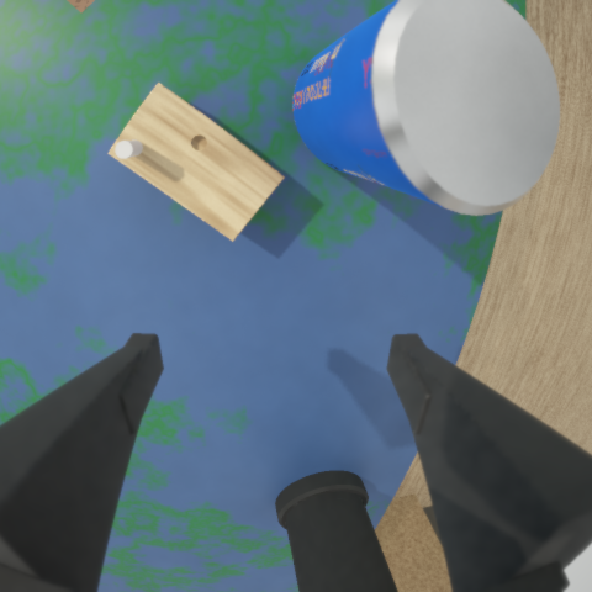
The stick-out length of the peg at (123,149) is 0.021 metres.
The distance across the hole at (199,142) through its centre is 0.007 metres.
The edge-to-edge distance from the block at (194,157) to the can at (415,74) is 0.021 metres.
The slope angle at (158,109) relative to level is 0°.
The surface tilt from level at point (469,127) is 0°.
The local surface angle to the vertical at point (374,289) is 90°.
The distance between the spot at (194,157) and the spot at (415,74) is 0.104 metres.
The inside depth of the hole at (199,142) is 0.003 metres.
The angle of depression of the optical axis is 62°.
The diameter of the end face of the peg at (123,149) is 0.007 metres.
